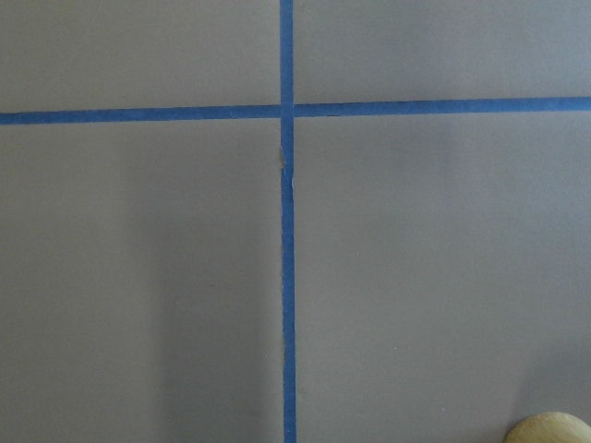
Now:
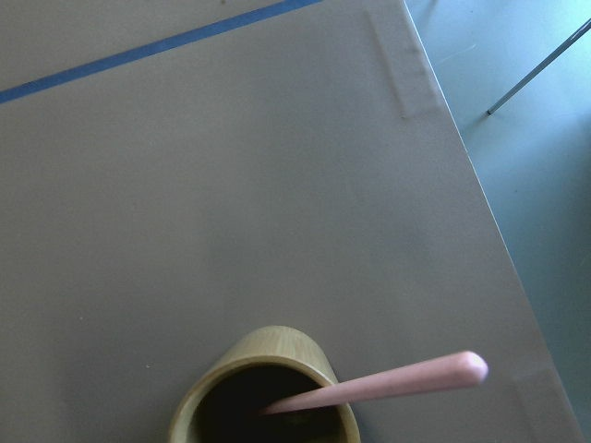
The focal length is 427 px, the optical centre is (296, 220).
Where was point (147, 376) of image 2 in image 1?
[437, 417]
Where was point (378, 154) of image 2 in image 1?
out of view
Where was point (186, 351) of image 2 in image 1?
[479, 408]
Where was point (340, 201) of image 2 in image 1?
out of view
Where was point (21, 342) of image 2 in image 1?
[333, 351]
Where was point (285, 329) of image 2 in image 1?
[587, 427]
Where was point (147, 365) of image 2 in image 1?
[440, 408]
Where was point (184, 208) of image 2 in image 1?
[519, 278]
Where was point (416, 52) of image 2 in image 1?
out of view
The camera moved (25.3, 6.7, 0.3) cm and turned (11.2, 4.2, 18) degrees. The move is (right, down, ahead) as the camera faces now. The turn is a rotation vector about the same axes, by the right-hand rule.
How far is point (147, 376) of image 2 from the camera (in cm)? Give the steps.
Match in image 1: (437, 417)
Lens distortion: small
With the camera's turn undone = (437, 417) rotated by (-11.2, -4.2, -18) degrees = (488, 465)
Disparity in x = 488 - 147 = 341 px
Pixels from centre = 488 - 296 = 192 px
Depth = (focal length * move right - pixels from centre * move ahead) / disparity = (427 * 25.3 - 192 * 0.3) / 341 = (10803.1 - 57.6) / 341 = 10745.5 / 341 = 31.5 cm
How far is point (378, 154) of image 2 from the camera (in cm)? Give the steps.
Match in image 1: out of view, so can't triangulate
Estimated depth ≈ 33.7 cm
